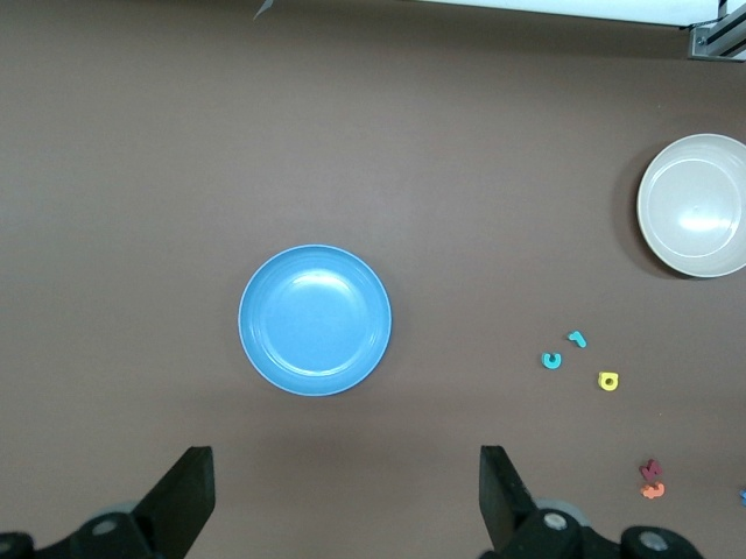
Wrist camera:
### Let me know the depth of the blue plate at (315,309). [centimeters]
roughly 60.6 centimeters

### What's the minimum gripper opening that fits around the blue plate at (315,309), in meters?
roughly 0.197 meters

